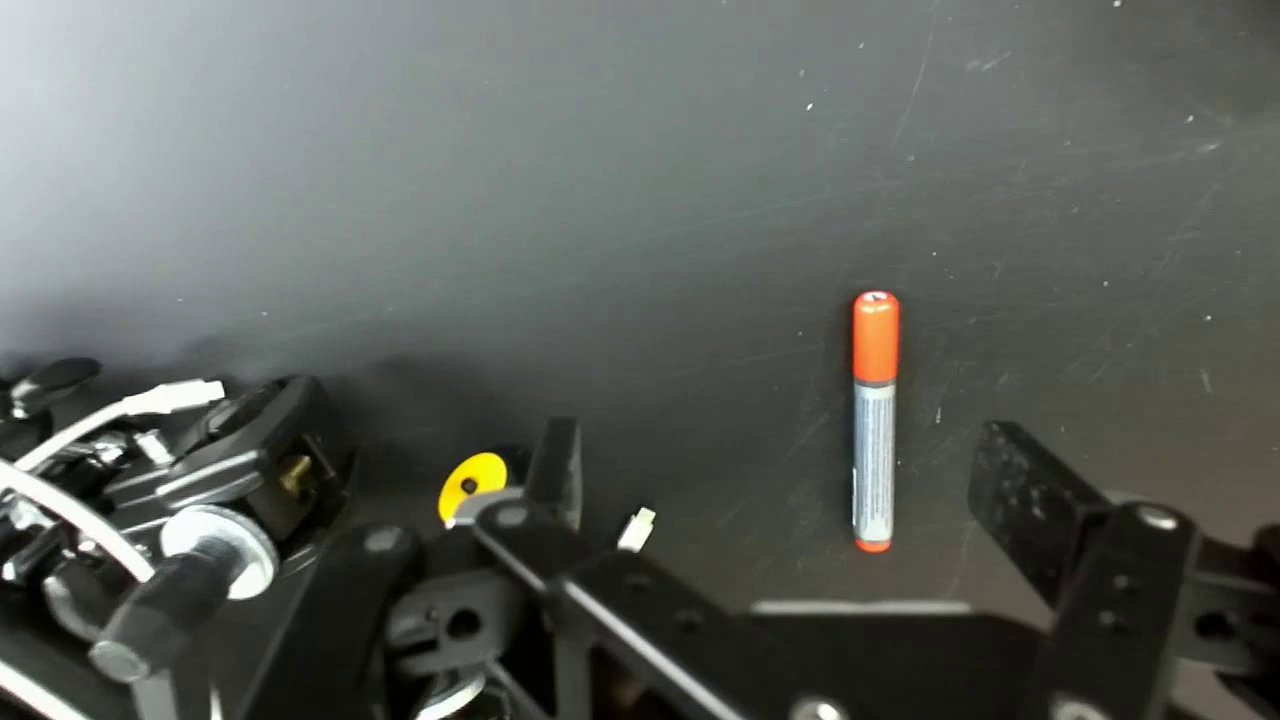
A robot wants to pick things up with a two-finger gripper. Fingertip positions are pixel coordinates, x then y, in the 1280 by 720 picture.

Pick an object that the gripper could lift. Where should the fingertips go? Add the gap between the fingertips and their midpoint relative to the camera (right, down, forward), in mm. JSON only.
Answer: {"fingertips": [[828, 432], [908, 421]], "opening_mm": 38, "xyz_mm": [105, 29, 343]}

